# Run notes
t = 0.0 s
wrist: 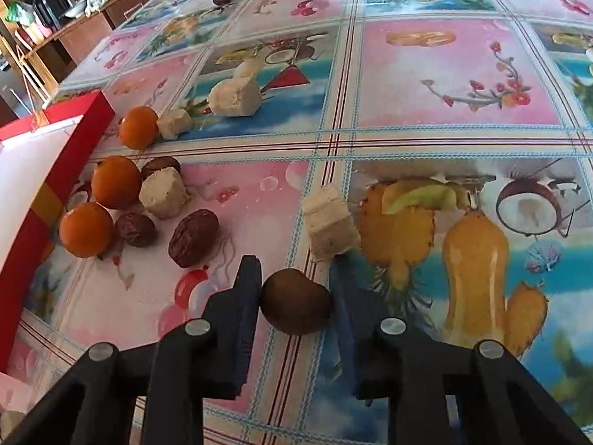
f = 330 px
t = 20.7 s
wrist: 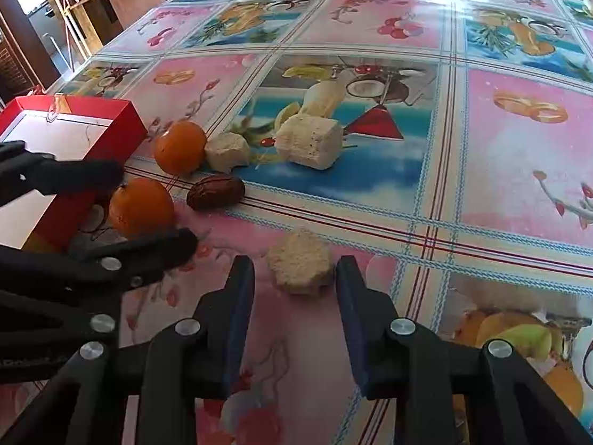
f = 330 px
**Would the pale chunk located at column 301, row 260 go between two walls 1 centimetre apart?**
no

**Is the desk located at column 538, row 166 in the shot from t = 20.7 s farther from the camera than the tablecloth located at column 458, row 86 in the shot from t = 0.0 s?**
no

